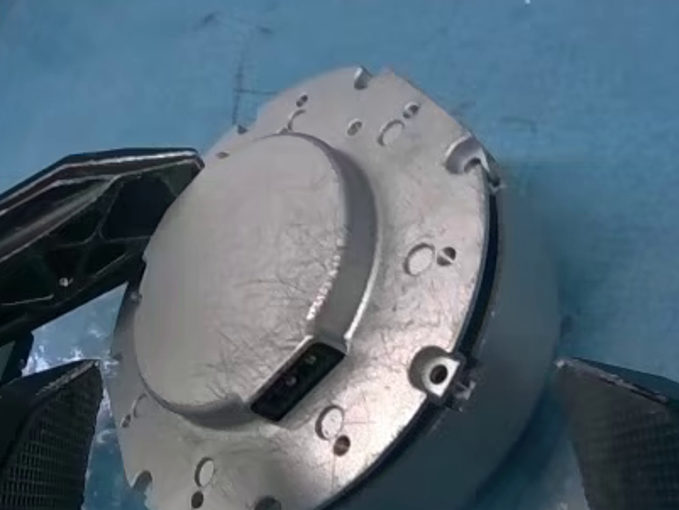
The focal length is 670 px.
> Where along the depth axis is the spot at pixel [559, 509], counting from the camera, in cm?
Its depth is about 12.1 cm.
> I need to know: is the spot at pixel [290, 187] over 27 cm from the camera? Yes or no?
No
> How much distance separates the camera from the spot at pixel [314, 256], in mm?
Looks like 112 mm.
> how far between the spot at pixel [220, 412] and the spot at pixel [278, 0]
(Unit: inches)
My estimate is 7.5 in.
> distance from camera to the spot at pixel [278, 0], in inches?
Roughly 10.1 in.
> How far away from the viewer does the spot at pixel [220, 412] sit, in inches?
The camera is 4.4 in from the spot at pixel [220, 412].
